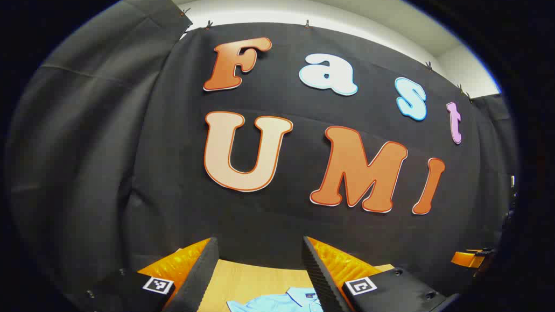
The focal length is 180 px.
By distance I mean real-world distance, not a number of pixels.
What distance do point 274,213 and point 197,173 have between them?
1.194 ft

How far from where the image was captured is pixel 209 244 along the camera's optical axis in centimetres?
11.9

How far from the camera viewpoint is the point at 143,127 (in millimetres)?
535

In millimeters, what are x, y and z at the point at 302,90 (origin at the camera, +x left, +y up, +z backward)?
(-100, 292, -629)

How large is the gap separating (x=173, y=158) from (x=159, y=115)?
220 millimetres

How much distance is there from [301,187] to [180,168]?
50.9 cm

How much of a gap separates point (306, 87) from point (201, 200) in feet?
2.187

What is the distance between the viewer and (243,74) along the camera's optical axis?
65.4 cm

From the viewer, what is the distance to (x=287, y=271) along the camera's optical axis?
0.612 m

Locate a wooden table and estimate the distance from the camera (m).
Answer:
(239, 282), 0.479 m

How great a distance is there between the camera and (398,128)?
58.1 centimetres

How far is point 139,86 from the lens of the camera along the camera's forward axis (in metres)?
0.479

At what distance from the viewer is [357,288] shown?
2.16 inches

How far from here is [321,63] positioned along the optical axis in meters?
0.623

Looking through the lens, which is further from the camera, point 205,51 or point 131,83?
point 205,51

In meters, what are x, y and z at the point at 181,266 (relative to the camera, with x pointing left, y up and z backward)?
(0.063, -0.083, -0.079)
